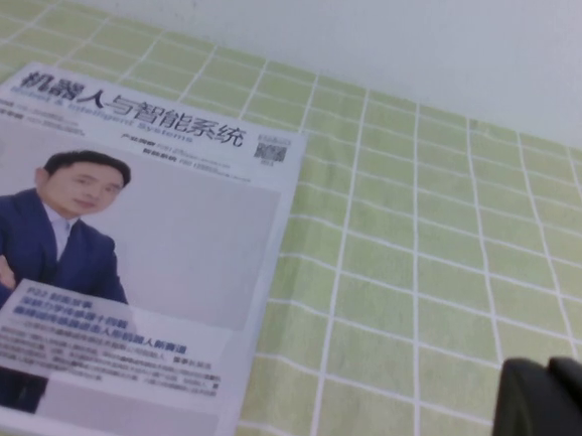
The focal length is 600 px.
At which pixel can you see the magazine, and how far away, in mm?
(132, 246), 332 mm

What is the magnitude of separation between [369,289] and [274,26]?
305mm

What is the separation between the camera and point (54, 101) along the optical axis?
16.90 inches

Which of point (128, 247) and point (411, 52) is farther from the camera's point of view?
point (411, 52)

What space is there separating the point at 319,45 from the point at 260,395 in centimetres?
37.7

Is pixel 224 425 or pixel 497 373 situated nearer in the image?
pixel 224 425

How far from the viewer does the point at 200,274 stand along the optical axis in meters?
0.33

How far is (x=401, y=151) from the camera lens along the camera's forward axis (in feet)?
1.64

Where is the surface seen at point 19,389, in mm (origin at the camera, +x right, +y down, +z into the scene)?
(-112, 71, 250)

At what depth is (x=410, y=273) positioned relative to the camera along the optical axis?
0.38 meters

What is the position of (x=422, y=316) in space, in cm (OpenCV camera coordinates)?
(7.6, 5.7, 34.6)

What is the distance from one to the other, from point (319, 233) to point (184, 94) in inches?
7.10

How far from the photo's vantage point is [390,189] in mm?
448

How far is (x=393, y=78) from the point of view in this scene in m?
0.57

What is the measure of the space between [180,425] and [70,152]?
20.7 centimetres

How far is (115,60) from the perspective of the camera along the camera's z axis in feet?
1.65

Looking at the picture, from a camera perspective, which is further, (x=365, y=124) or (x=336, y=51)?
(x=336, y=51)

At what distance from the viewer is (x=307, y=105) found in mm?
524
